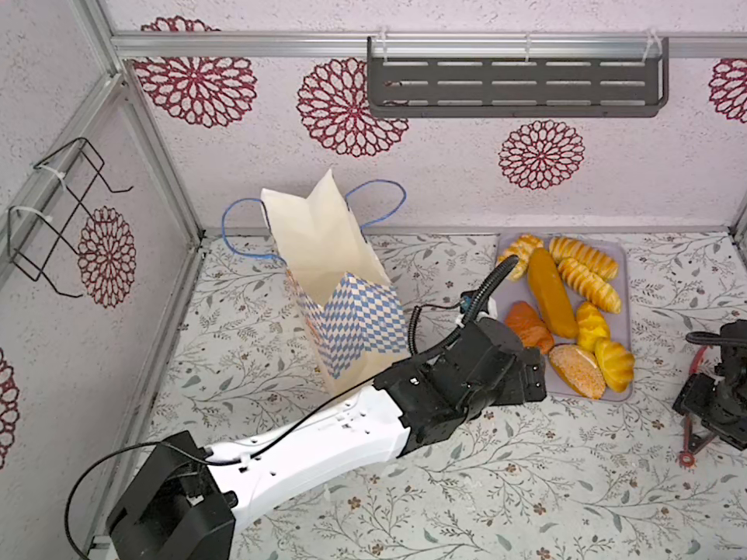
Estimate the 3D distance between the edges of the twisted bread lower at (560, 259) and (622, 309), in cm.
14.8
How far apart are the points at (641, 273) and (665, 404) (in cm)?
29.9
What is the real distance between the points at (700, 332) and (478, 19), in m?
0.61
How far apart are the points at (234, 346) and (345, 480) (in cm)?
33.8
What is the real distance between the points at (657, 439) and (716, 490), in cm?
11.0
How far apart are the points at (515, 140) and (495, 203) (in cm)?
15.7
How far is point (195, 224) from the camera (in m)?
1.24
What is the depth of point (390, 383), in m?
0.58
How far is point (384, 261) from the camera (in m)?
1.19
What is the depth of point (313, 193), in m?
0.92
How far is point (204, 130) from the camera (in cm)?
108.4
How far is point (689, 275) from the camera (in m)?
1.17
